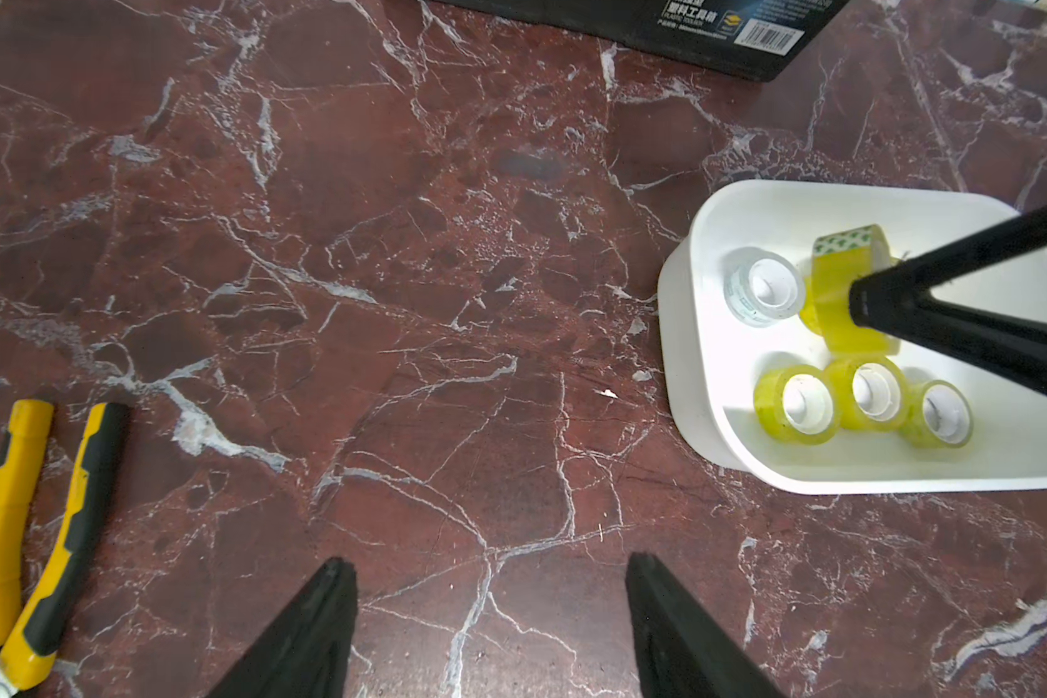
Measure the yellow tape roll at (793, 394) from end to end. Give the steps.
Real span ≈ 5.1 cm
Endpoints: (758, 416), (834, 398)
Apparent span = sqrt((834 - 758)^2 + (416 - 398)^2) = 78 px
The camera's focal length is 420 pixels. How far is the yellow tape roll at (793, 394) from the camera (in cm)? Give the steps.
Depth = focal length * real span / apparent span = 420 * 5.1 / 78 = 27.5 cm
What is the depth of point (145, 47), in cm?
29.4
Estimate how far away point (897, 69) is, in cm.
37.6
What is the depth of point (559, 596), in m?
0.243
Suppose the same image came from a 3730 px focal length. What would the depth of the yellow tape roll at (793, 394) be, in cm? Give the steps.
Depth = focal length * real span / apparent span = 3730 * 5.1 / 78 = 243.9 cm
